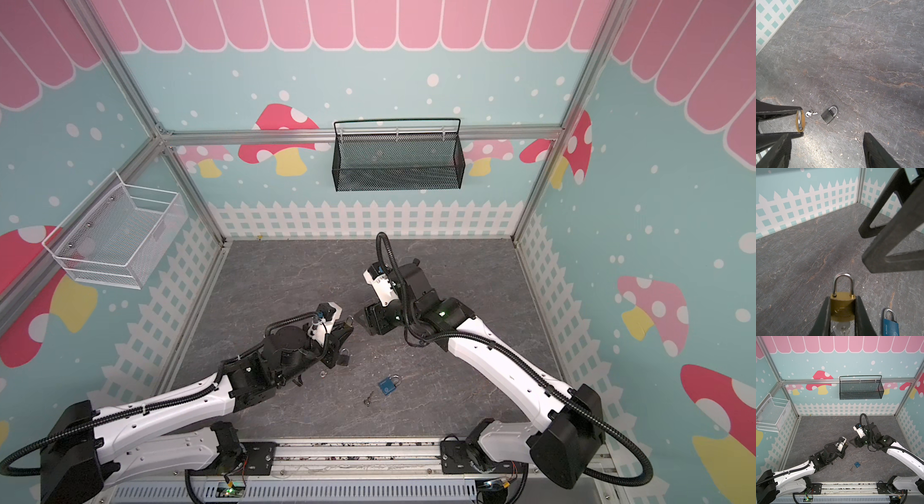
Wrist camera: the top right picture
Give the distance from the end effector fingertips to the black padlock at (828, 115). Use inches. No need to be exact. Don't use digits.
Answer: nine inches
